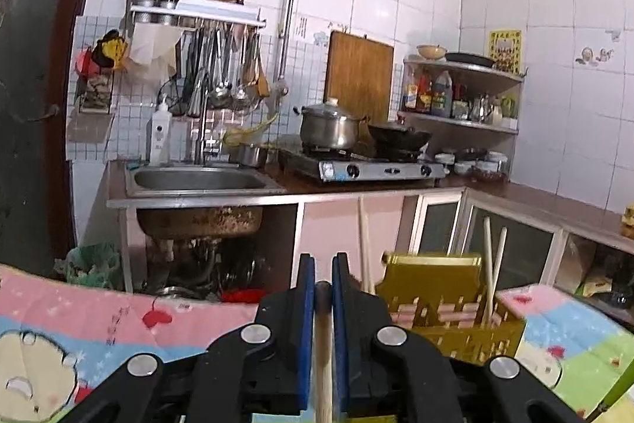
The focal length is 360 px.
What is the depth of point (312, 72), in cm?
176.8
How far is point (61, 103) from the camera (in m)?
1.188
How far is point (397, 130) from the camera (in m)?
1.612
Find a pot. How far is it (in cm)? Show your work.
Position in the image: (327, 126)
Edge pixels: (302, 121), (359, 127)
Apparent size = sqrt((359 - 302)^2 + (127 - 121)^2) = 57 px
Actual size ≈ 23.3 cm
Distance from the camera = focal length * actual size / apparent size = 360 * 23.3 / 57 = 147.2 cm
